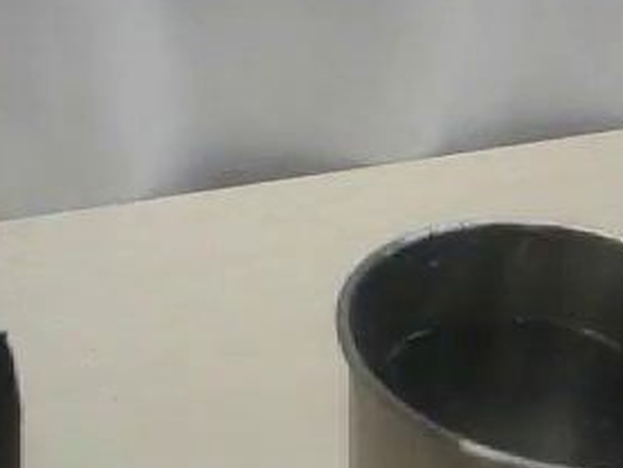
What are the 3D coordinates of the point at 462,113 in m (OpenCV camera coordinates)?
(0.087, -0.070, 0.633)

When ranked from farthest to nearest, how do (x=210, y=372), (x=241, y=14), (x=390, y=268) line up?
(x=241, y=14) → (x=210, y=372) → (x=390, y=268)

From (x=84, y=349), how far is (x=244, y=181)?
17.5 cm

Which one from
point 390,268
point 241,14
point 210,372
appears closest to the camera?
point 390,268

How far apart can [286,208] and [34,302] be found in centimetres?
13.7

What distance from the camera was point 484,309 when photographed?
0.845 feet

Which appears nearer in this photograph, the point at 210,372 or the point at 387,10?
the point at 210,372

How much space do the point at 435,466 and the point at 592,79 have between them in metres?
0.511

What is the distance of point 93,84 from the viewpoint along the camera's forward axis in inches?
20.93

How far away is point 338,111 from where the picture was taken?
1.967 ft

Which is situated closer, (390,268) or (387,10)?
(390,268)

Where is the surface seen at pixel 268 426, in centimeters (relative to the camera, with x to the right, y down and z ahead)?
(-1.5, 6.9, 40.9)

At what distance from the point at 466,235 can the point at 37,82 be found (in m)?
0.322

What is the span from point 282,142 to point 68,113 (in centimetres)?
11.6

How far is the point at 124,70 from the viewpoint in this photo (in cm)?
53.5

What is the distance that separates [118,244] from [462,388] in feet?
0.960

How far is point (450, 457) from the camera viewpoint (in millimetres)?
186

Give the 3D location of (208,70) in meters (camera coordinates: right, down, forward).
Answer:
(-0.052, -0.082, 0.555)

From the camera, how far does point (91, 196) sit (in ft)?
1.838

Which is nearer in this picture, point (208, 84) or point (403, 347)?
point (403, 347)

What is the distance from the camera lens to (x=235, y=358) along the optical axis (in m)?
0.444

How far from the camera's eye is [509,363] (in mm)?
260

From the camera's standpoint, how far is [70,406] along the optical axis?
0.416 meters
